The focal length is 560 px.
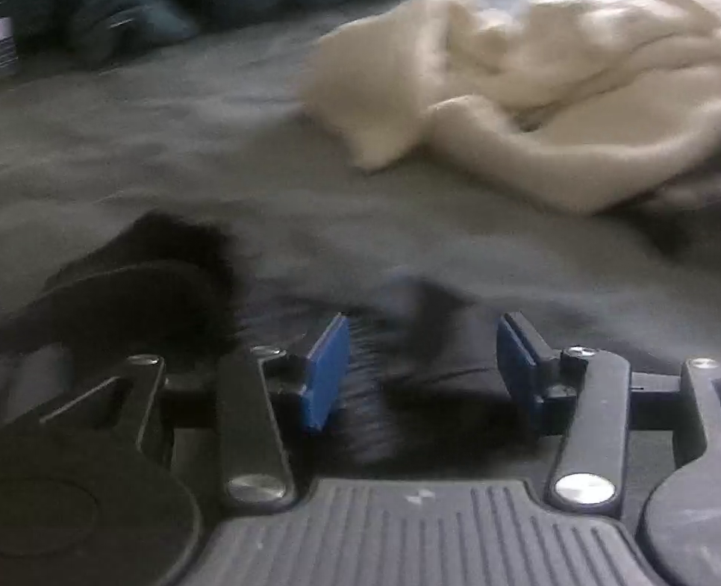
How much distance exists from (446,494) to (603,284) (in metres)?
0.27

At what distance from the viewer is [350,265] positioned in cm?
30.9

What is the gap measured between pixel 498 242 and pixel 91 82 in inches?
19.65

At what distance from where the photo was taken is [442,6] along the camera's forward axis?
0.46 meters

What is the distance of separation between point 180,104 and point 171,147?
0.340 ft

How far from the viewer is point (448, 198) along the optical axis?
14.65 inches

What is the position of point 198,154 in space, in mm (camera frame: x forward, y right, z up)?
(419, -130, 105)

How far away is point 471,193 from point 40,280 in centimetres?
28.6

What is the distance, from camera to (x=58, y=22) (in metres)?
0.61

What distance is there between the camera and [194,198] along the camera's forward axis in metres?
0.37

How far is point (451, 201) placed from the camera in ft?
1.21

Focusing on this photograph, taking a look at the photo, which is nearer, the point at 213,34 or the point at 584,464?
the point at 584,464

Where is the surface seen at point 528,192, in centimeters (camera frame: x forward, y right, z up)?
(35.8, 11.2, 6.6)

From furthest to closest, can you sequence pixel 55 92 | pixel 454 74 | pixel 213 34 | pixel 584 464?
pixel 213 34 → pixel 55 92 → pixel 454 74 → pixel 584 464

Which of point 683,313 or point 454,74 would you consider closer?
point 683,313

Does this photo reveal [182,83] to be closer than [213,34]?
Yes

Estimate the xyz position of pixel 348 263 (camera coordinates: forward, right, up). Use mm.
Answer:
(311, -6, 17)

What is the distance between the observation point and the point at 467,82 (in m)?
0.43

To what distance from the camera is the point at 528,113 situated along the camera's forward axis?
422 millimetres

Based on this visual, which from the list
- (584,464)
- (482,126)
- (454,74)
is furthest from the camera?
(454,74)

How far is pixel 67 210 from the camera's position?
35.1 cm

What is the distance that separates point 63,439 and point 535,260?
0.947 ft

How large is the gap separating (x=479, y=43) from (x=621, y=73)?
0.14m
